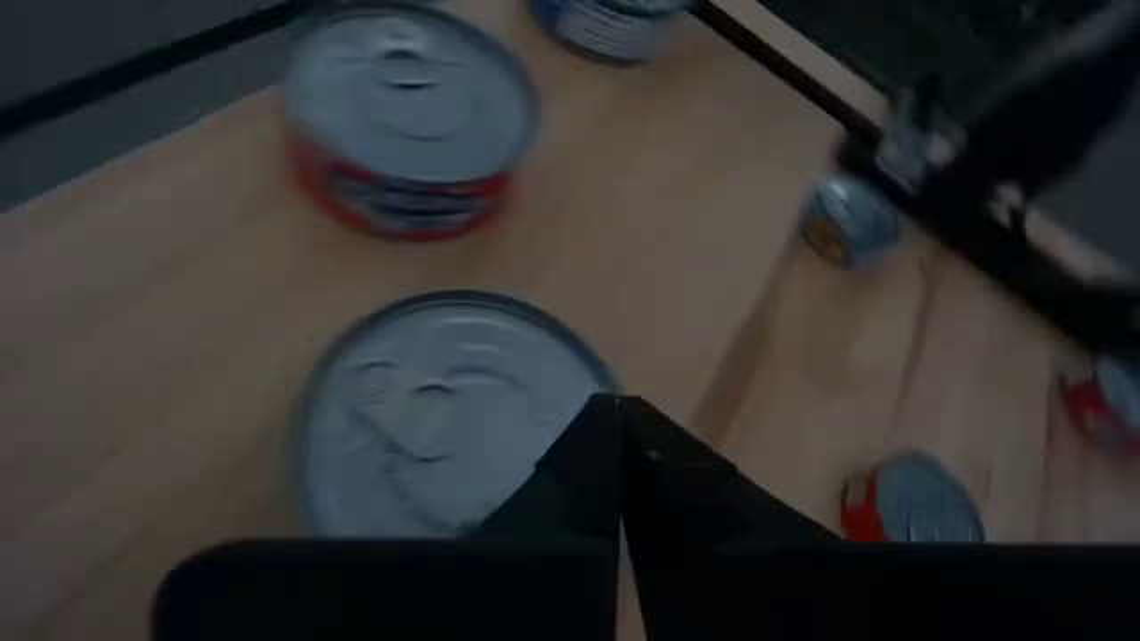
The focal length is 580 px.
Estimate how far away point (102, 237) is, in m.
0.165
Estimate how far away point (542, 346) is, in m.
0.156
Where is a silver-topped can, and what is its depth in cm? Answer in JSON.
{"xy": [453, 383], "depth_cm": 14.1}
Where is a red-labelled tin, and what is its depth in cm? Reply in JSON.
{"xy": [1101, 389], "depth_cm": 50.3}
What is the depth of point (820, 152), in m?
0.318
